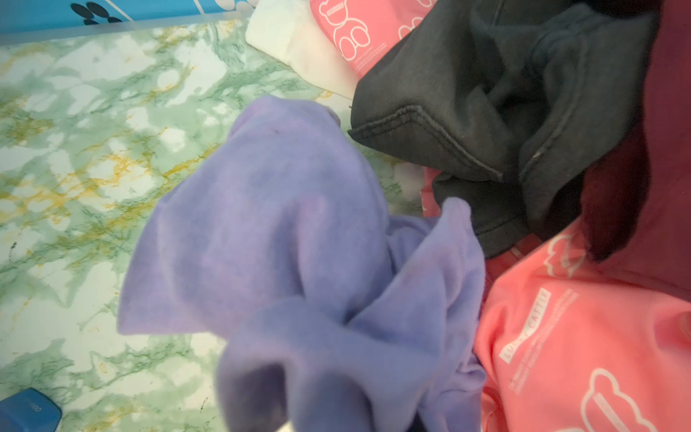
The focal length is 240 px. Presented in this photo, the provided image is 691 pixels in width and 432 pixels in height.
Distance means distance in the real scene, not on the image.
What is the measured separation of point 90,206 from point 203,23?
0.249 meters

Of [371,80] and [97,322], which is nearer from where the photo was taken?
[371,80]

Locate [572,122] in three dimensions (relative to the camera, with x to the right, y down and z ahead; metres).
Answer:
(0.091, -0.036, 0.105)

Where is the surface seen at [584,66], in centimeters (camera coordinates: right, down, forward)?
(9.7, -5.9, 10.5)

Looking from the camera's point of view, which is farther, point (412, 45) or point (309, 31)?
point (309, 31)

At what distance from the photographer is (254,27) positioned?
29.1 cm

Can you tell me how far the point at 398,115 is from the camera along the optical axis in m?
0.168

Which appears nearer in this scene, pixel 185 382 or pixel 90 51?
pixel 185 382

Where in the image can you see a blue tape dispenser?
(27, 412)

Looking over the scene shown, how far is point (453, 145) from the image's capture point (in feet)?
0.503

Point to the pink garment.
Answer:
[583,337]

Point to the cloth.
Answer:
(299, 232)

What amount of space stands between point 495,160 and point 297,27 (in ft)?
0.904

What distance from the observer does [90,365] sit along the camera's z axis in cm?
25.4

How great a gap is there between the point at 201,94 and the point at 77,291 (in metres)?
0.248

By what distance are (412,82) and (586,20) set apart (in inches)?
3.38

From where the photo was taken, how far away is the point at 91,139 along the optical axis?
0.952 ft

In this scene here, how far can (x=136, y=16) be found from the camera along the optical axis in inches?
12.93

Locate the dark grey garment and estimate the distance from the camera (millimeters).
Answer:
(486, 93), 157 millimeters

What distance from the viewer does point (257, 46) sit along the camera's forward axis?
296mm

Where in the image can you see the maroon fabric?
[665,187]

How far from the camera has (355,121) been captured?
0.194 m
